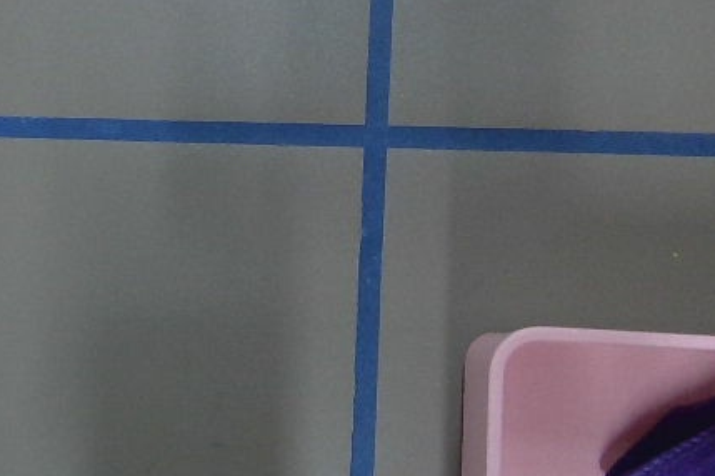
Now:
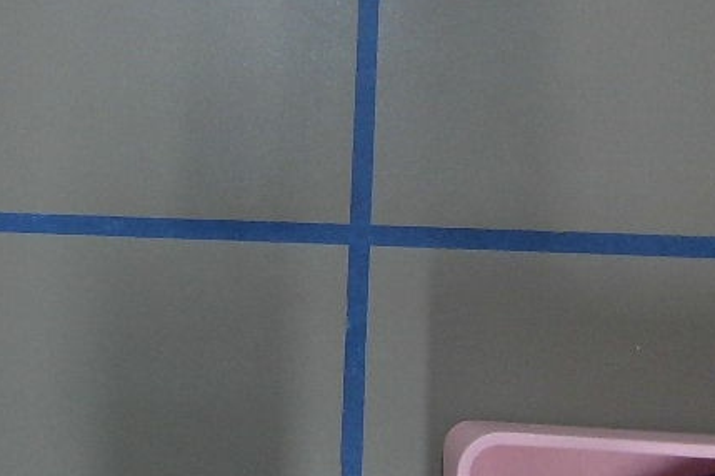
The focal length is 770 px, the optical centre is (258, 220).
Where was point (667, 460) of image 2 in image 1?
[705, 372]
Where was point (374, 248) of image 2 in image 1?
[391, 151]
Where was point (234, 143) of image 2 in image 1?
[239, 39]
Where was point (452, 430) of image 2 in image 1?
[474, 342]
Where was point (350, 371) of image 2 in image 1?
[365, 282]
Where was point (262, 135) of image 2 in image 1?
[270, 30]
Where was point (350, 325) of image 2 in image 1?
[365, 233]
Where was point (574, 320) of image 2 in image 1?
[606, 225]
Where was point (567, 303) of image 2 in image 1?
[600, 208]
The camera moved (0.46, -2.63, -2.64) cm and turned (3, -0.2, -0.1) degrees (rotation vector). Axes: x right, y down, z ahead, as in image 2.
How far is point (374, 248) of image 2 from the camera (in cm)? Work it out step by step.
Match in image 1: (391, 151)
Lens distortion: small
Without the rotation = (391, 151) rotated by (-3, 0.2, 0.1) degrees = (393, 192)
Shift in y = 192 - 248 = -56 px
Pixels from centre = 192 - 220 = -28 px
Depth = (focal length × move down - pixels from centre × move ahead) / shift = (770 × (-2.63) - (-28) × (-2.64)) / (-56) = (-2025.1 - 73.92) / (-56) = -2099.02 / (-56) = 37.5 cm
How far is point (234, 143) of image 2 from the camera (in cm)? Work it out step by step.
Match in image 1: (239, 39)
Lens distortion: small
Without the rotation = (239, 39) rotated by (-3, 0.2, 0.1) degrees = (242, 81)
Shift in y = 81 - 143 = -62 px
Pixels from centre = 81 - 220 = -139 px
Depth = (focal length × move down - pixels from centre × move ahead) / shift = (770 × (-2.63) - (-139) × (-2.64)) / (-62) = (-2025.1 - 366.96) / (-62) = -2392.06 / (-62) = 38.6 cm
